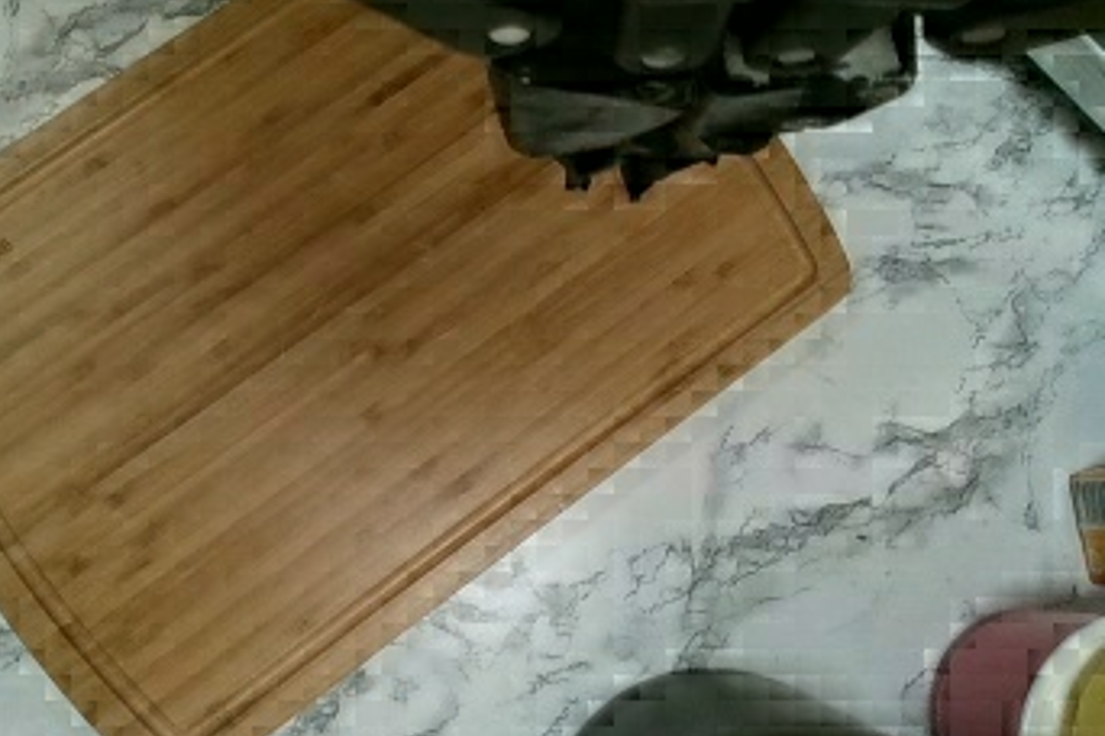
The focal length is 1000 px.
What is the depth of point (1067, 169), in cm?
50.4
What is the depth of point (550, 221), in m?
0.475
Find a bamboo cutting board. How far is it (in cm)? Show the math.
Pixel: (334, 366)
Edge pixels: (149, 56), (514, 542)
Size in the image = √((514 − 149)² + (542 − 56)²) = 608 px
Physical size ≈ 29.2 cm
Depth = focal length × physical size / size in the image = 1000 × 29.2 / 608 = 48.0 cm
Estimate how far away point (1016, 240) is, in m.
0.497
